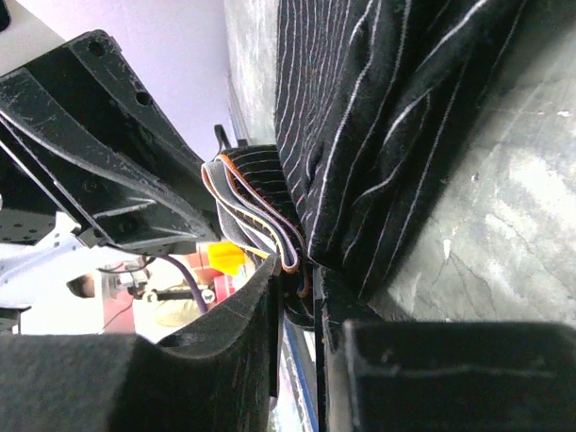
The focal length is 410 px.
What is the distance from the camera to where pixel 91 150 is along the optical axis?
19.9 cm

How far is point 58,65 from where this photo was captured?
21.5cm

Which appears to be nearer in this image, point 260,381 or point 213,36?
point 260,381

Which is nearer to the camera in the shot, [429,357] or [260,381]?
[429,357]

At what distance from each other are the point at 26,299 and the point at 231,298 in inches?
19.28

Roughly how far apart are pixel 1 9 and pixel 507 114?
0.782 ft

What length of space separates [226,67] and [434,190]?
63.2 centimetres

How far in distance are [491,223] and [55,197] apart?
9.20 inches

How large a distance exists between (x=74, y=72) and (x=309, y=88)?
156 millimetres

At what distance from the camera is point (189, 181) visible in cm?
21.2

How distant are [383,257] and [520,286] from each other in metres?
0.046

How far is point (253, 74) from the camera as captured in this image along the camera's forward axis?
37.4 cm

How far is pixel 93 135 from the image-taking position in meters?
0.221

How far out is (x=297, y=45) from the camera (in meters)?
0.127

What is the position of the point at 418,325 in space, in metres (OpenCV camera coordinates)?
(0.011, 0.009, 0.034)

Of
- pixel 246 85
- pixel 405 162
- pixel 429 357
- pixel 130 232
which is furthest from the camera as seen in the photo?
pixel 246 85

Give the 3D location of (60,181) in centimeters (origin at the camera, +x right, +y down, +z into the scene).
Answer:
(-11.6, -1.8, 21.7)

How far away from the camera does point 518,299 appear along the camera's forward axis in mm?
66

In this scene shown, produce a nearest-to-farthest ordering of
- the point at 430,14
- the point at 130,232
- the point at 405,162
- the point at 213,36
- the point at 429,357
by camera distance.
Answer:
the point at 429,357 < the point at 430,14 < the point at 405,162 < the point at 130,232 < the point at 213,36

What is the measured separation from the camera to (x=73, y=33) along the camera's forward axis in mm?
591

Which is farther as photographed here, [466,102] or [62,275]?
[62,275]

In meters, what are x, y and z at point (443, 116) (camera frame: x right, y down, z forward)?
(0.028, -0.018, 0.071)

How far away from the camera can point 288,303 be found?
0.475 ft
